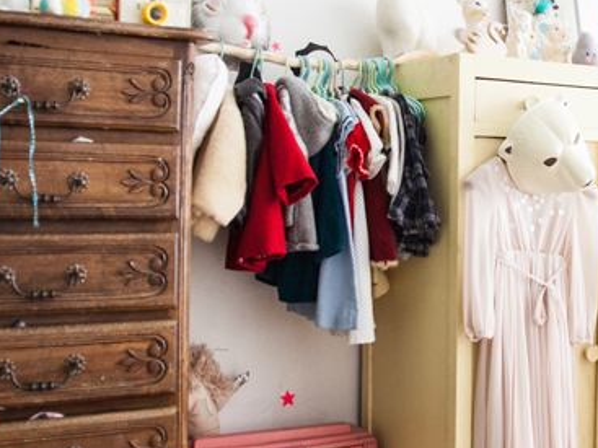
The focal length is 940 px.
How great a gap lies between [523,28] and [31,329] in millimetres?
1478

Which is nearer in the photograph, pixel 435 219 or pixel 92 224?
pixel 92 224

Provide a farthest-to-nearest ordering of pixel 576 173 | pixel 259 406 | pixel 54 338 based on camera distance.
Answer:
pixel 259 406, pixel 576 173, pixel 54 338

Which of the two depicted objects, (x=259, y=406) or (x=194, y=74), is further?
(x=259, y=406)

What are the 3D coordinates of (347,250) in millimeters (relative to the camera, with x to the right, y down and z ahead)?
(118, 60, 2231)

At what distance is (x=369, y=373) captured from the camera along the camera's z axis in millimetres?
2644

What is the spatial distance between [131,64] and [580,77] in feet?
3.87

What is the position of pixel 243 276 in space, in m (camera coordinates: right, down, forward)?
(-0.14, 0.13, 2.52)

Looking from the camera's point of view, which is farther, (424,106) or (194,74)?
(424,106)

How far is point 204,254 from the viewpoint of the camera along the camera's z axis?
246 centimetres

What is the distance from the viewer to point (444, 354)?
7.54 feet

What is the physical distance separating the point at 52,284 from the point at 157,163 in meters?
0.29

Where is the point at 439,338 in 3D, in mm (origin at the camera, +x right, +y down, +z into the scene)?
(347, 281, 2322)

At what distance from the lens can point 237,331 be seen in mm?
2510

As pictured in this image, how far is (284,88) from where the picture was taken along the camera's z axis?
7.18 ft

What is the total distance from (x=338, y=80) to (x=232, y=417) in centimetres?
92

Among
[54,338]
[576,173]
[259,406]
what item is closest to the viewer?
[54,338]

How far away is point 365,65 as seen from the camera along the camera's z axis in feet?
7.94

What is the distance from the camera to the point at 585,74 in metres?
2.39

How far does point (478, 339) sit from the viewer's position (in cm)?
226

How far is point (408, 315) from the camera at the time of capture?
8.07 feet

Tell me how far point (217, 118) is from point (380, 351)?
2.83 feet

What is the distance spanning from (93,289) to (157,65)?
0.44m
